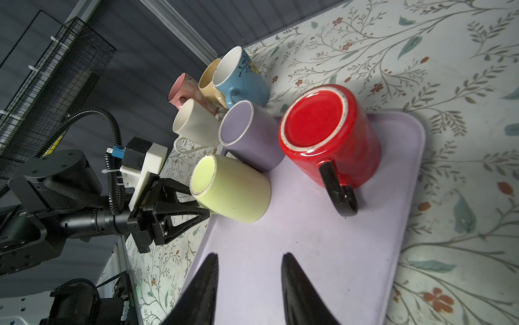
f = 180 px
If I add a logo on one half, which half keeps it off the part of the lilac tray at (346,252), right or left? Left
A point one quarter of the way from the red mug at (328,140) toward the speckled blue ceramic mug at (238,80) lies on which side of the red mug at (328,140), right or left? Left
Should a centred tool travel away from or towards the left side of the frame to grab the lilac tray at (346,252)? Away from
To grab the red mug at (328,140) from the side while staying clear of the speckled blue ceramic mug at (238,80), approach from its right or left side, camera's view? Right
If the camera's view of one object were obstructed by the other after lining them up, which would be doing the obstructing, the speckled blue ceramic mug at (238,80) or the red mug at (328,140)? The red mug
